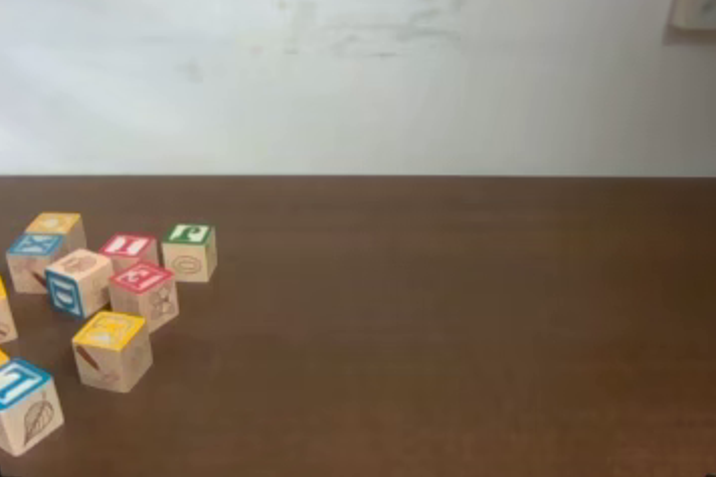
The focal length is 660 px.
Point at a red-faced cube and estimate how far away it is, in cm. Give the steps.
Location: (141, 286)
Endpoints: (111, 297), (175, 297)
Span in the image = 175 - 111 = 64 px
Actual span: about 3.9 cm
Depth = focal length * actual span / span in the image = 660 * 3.9 / 64 = 40.2 cm
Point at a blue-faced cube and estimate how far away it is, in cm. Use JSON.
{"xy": [17, 409], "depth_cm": 30.8}
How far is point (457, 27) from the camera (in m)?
0.56
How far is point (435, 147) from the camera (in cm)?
62.1
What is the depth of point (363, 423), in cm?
34.2
